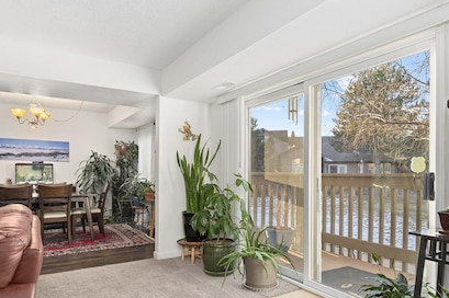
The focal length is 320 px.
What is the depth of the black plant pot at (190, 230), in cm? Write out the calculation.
Edge pixels: (192, 212), (195, 242)
Real size ~ 37.8 cm
Size in pixels = sqrt((195 - 192)**2 + (242 - 212)**2) = 30 px
Depth = focal length * real size / size in pixels = 320 * 37.8 / 30 = 403.2 cm
